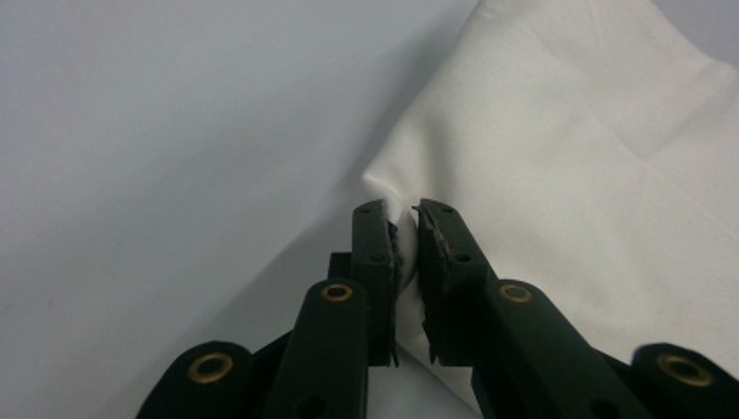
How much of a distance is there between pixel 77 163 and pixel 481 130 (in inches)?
4.69

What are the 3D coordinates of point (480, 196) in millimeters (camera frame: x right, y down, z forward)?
(24, -3, 80)

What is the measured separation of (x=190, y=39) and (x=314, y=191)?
80 millimetres

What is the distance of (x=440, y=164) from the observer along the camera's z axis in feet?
0.27

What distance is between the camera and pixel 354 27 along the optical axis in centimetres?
16.2

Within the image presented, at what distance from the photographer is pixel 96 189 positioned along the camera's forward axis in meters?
0.11

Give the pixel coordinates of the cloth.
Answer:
(567, 175)

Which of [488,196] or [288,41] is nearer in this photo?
[488,196]

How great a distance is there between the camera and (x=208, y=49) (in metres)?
0.14

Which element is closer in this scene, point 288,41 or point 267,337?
point 267,337

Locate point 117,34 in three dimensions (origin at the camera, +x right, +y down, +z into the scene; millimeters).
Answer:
(-93, -65, 140)

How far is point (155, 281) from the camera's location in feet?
0.34

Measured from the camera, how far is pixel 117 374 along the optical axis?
0.09 metres

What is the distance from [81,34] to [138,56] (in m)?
0.02

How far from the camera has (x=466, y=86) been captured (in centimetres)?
8.4

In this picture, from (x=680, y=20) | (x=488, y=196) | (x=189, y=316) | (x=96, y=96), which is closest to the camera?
(x=488, y=196)

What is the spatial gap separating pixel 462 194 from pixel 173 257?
8.3 centimetres

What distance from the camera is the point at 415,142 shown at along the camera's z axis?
0.276ft
